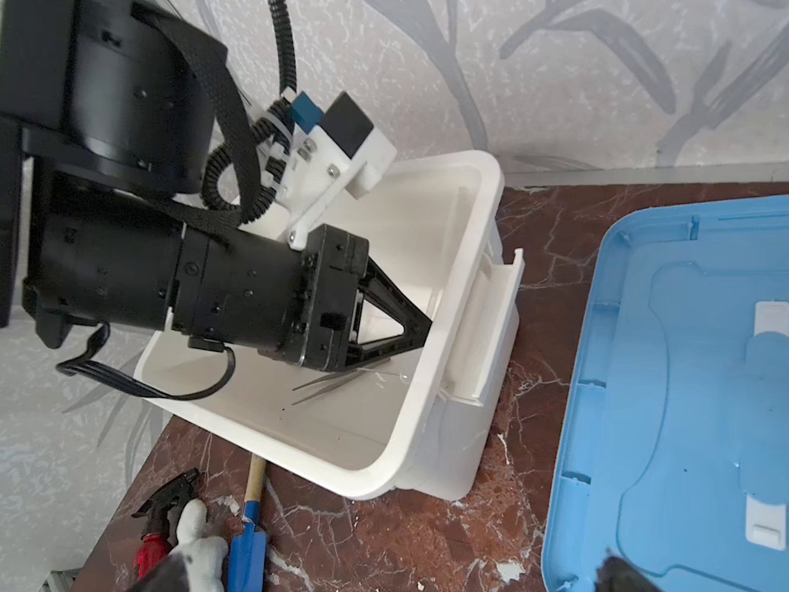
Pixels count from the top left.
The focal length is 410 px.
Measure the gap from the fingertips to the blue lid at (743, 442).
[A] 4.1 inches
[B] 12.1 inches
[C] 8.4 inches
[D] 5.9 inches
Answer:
B
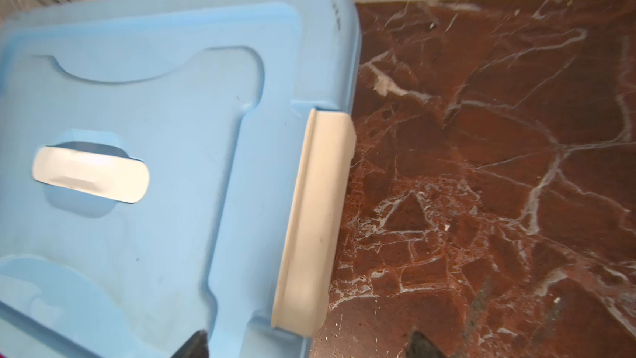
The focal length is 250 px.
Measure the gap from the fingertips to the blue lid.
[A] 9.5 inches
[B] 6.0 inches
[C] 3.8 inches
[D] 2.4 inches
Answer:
B
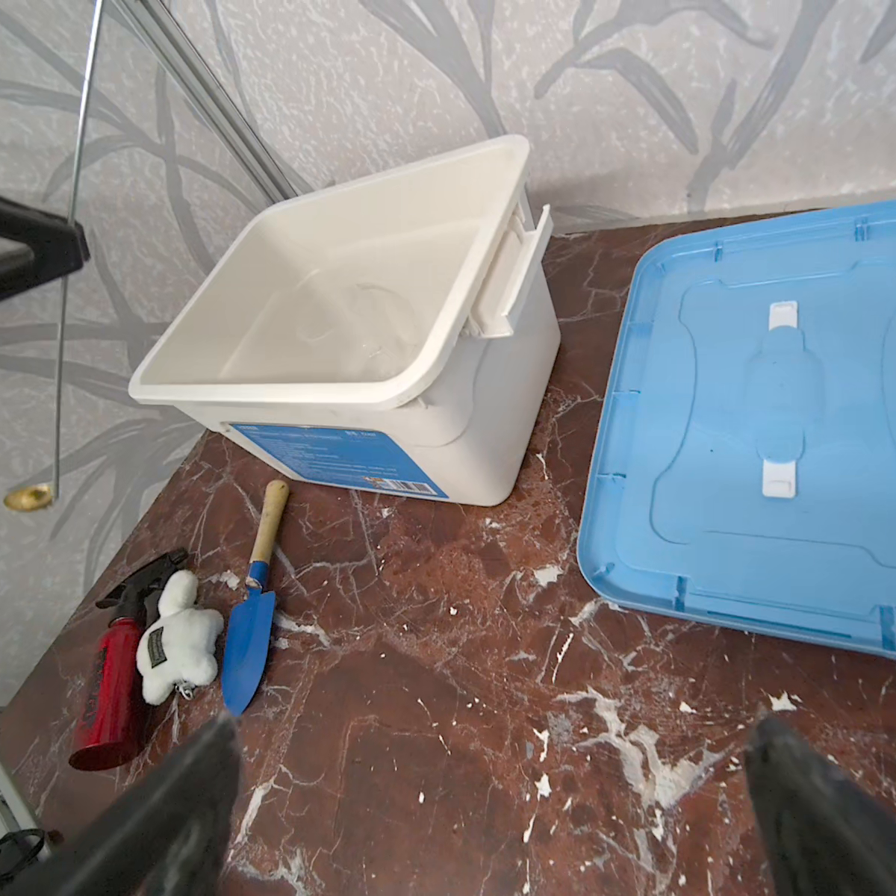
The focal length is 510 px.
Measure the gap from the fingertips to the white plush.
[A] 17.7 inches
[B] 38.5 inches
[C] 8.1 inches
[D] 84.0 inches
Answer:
A
